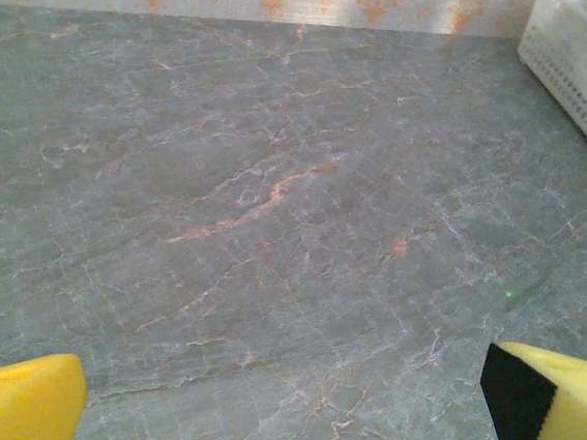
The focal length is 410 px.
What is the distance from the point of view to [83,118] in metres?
0.345

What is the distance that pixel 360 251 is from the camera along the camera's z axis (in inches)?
13.02

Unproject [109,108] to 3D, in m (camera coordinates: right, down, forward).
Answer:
(-0.167, -0.102, 0.360)

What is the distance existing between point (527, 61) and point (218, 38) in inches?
16.49

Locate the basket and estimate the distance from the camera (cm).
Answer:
(578, 47), 48.7 cm

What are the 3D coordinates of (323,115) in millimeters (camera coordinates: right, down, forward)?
(31, -108, 422)

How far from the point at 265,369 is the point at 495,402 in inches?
7.34

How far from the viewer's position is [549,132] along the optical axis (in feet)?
1.646

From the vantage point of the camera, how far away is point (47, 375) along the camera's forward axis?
8.0 centimetres

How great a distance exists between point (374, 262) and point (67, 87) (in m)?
0.316

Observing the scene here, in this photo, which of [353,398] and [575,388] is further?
[353,398]

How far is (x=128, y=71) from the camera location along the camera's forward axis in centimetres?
39.4

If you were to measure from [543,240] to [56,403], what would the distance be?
41.5cm

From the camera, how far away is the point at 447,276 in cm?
33.6

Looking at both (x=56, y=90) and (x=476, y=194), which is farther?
(x=476, y=194)

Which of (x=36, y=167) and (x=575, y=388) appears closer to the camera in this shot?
(x=575, y=388)

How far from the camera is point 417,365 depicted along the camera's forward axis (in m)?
0.285

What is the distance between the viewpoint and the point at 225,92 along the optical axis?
0.408 meters
